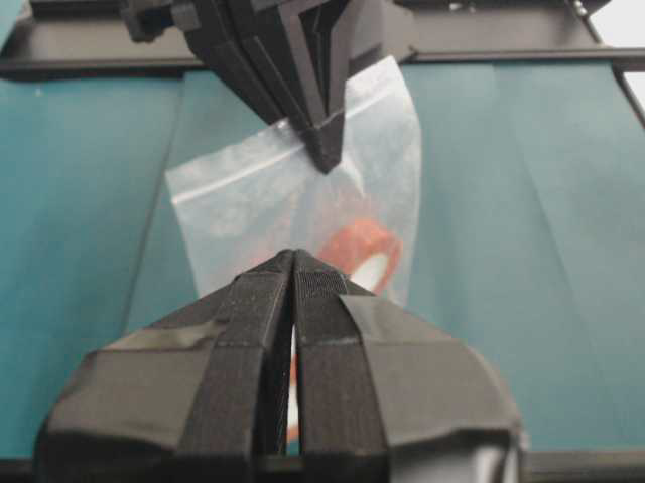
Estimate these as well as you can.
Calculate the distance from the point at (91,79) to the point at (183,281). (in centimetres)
35.6 centimetres
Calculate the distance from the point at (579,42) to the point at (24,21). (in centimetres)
69.6 centimetres
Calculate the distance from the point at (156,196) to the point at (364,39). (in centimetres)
30.1 centimetres
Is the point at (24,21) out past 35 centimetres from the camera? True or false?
True
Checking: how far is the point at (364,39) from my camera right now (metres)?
0.710 metres
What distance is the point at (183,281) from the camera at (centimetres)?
49.5 centimetres
